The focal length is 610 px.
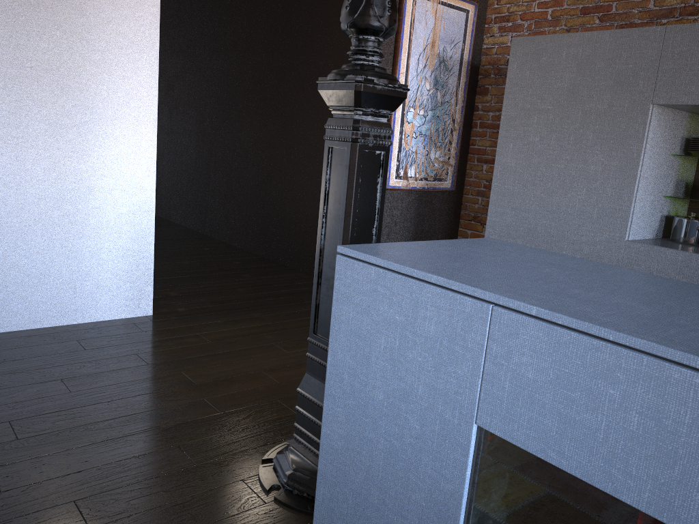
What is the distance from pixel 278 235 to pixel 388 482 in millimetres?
3909

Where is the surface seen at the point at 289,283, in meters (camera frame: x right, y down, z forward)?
(-0.45, 0.13, 4.55)

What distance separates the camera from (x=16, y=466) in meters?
1.91

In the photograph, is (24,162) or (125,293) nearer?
(24,162)

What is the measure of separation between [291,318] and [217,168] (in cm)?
278

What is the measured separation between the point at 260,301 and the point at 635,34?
8.75ft

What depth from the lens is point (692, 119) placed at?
3.46 m

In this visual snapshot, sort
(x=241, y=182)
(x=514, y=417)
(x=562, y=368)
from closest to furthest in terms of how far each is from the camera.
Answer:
(x=562, y=368)
(x=514, y=417)
(x=241, y=182)

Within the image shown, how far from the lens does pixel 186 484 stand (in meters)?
1.90

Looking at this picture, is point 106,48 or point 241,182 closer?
point 106,48

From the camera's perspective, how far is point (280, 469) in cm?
197

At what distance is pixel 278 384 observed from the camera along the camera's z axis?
8.89 feet

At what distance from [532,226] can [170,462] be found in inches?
102

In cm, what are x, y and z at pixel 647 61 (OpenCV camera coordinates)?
(154, -106, 313)

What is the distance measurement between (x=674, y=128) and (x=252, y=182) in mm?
3407

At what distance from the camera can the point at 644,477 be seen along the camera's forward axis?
3.11 ft

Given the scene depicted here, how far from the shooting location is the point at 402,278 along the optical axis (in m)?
1.34

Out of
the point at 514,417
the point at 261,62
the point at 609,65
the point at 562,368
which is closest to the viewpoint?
the point at 562,368

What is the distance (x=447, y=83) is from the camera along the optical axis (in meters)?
4.55

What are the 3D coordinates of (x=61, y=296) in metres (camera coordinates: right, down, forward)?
(-1.51, 0.16, 3.17)

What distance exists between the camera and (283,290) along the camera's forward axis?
433 centimetres

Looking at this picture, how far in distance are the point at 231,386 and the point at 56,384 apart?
2.34 ft
